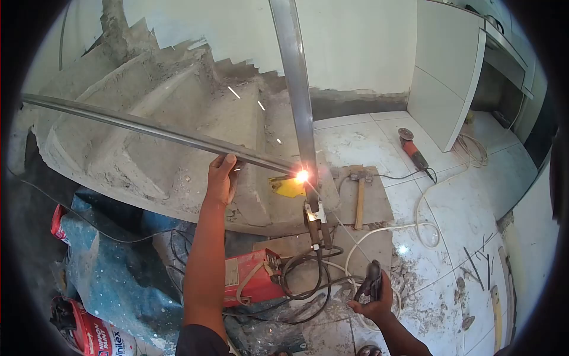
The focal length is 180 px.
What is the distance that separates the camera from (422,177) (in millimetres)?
750

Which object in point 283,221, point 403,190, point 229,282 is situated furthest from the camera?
point 403,190

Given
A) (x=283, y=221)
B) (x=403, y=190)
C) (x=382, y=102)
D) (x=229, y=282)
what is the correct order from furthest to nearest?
(x=382, y=102) > (x=403, y=190) > (x=283, y=221) > (x=229, y=282)

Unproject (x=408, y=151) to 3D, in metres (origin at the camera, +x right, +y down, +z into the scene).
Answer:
(0.673, -0.153, 0.842)

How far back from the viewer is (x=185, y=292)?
26.5cm

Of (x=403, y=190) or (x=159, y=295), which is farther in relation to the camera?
(x=403, y=190)

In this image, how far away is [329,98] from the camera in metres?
1.036

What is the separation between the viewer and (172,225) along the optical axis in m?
0.831

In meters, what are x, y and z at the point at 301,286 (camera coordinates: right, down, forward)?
(0.053, 0.394, 0.583)

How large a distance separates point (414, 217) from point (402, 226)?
0.283 ft

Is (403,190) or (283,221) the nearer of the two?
(283,221)

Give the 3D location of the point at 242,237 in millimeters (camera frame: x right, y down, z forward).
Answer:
(-193, 252, 743)

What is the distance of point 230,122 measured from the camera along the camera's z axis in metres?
0.641

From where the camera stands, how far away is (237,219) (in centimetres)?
57.1

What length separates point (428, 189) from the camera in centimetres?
70.4

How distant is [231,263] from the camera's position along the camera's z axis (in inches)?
19.15

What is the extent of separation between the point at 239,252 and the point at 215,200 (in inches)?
16.50

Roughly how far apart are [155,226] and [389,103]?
1702 millimetres

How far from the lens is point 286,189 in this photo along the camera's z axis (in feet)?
1.544

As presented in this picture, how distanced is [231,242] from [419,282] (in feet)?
2.653

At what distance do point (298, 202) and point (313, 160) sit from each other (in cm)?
24.6

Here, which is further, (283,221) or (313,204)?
(283,221)

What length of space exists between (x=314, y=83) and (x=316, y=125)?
268 millimetres
